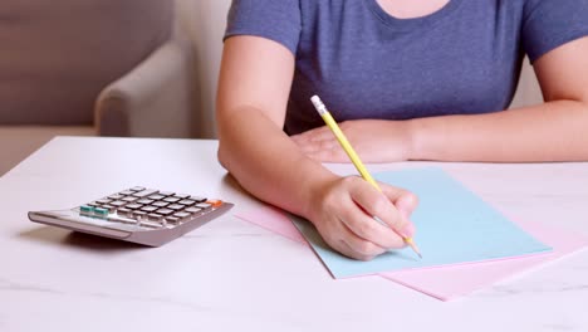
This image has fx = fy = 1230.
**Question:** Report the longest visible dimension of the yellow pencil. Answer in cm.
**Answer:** 17.0

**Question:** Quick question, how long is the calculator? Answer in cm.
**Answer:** 17.8

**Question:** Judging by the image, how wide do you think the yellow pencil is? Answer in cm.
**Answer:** 0.7

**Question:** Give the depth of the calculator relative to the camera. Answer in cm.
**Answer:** 108.2

